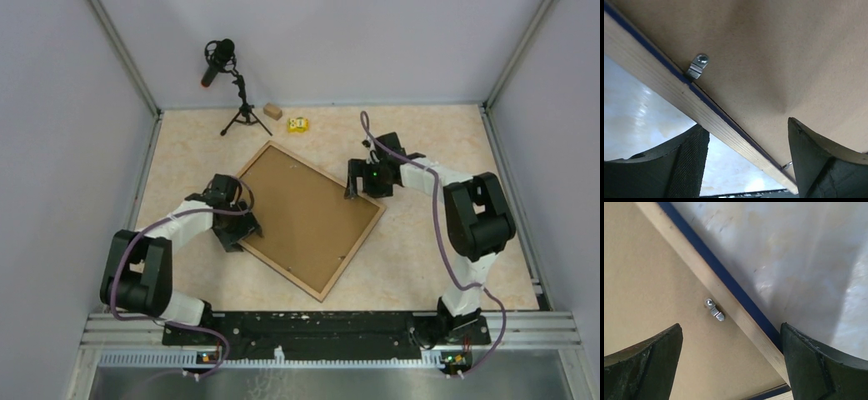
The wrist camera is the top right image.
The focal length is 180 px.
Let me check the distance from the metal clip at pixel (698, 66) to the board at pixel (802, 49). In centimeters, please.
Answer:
6.9cm
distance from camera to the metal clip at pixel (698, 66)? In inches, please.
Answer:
4.4in
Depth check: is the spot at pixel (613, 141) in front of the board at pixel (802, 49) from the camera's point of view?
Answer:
No
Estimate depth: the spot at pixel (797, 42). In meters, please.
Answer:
0.112m
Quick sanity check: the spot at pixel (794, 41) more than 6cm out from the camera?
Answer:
Yes
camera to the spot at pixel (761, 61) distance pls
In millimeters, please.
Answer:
117mm
